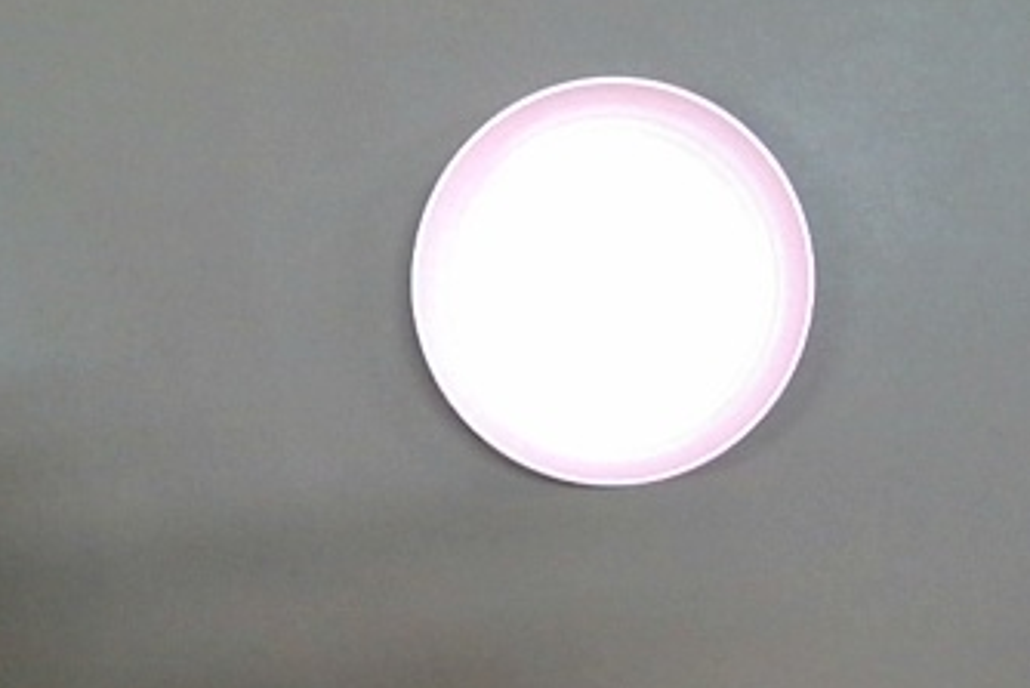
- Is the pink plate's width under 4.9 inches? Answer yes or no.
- No.
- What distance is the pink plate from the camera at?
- Approx. 23.3 inches.
